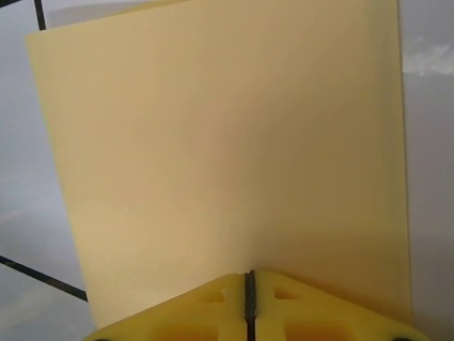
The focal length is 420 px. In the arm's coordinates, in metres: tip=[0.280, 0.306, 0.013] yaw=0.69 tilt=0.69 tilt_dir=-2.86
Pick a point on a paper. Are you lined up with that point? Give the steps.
Paper: at (224, 122)
Where the gripper would land if it went straight down: (258, 290)
Offset right in the picture ≈ -0.006 m
Offset up in the picture ≈ 0.038 m
Picture right, in the arm's axes = (cos(yaw), sin(yaw)) = (cos(0.69), sin(0.69)) = (0.771, 0.637)
Picture up, in the arm's axes = (-sin(yaw), cos(yaw)) = (-0.637, 0.771)
Move = offset right * picture right + offset up * picture up = -0.006 * (0.771, 0.637) + 0.038 * (-0.637, 0.771) = (-0.029, 0.025) m
New position = tip + move = (0.280, 0.306) + (-0.029, 0.025) = (0.251, 0.331) m
Distance to move = sqrt((-0.029)^2 + 0.025^2) = 0.038 m
Lined up (within 0.02 m)? 0.038 >= 0.02, so no
